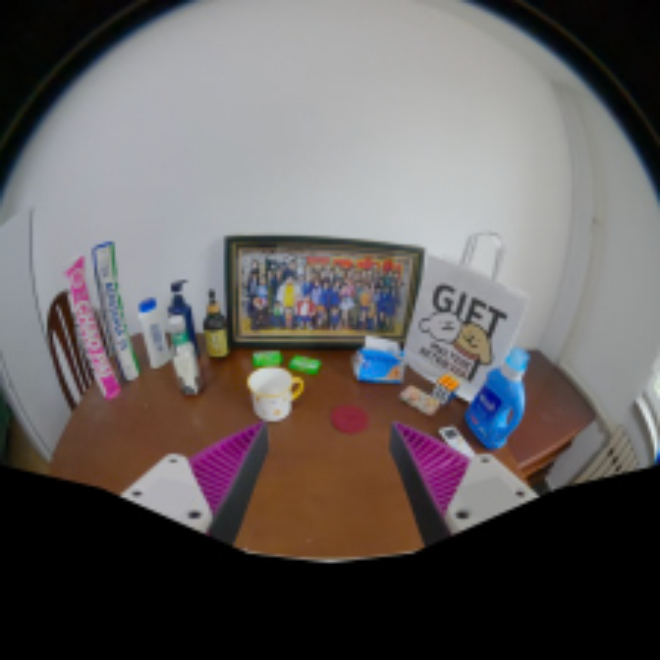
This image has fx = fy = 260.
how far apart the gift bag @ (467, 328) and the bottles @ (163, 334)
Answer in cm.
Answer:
About 83.3cm.
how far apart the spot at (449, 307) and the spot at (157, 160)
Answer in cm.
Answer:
About 99.6cm.
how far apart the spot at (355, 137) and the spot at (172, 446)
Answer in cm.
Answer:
About 94.7cm.
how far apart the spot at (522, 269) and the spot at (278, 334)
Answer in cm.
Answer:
About 109.6cm.
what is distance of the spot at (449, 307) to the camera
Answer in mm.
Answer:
About 630mm.
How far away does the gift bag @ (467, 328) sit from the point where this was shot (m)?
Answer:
About 0.602m.
